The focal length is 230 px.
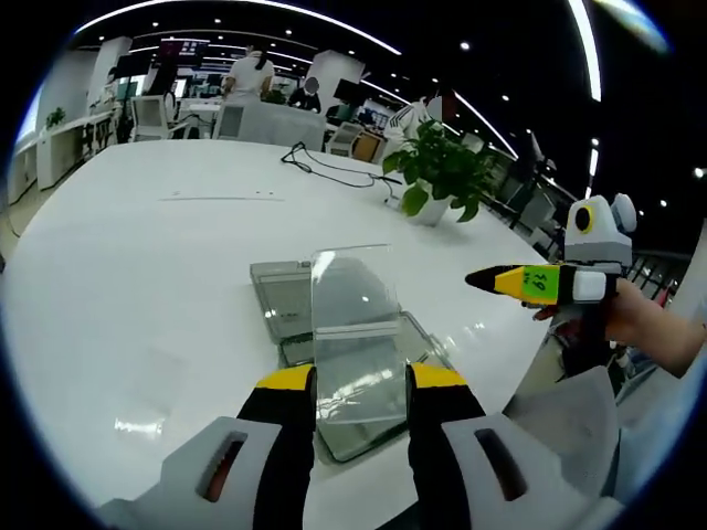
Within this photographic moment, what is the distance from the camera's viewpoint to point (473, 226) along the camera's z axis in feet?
3.203

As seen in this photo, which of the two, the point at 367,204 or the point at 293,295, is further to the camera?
the point at 367,204

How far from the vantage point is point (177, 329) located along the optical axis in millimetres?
184

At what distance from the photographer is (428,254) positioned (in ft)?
1.767

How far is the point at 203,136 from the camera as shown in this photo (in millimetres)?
1573

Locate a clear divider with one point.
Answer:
(354,320)

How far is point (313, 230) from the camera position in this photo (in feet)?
1.434

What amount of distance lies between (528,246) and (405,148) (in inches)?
51.77

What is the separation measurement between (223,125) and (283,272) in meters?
1.701

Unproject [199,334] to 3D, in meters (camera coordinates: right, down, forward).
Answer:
(-0.166, 0.072, 0.194)

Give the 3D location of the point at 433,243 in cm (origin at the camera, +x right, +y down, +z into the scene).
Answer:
(20.0, -5.7, 60.5)

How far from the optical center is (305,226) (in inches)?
17.15

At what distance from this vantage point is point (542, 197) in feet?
13.599

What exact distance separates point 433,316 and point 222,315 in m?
0.306

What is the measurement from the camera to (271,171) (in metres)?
0.621

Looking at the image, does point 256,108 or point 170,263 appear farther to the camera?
point 256,108

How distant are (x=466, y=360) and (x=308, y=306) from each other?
9.60 inches

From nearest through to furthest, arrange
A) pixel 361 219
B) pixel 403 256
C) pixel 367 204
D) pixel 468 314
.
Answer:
pixel 468 314, pixel 403 256, pixel 361 219, pixel 367 204
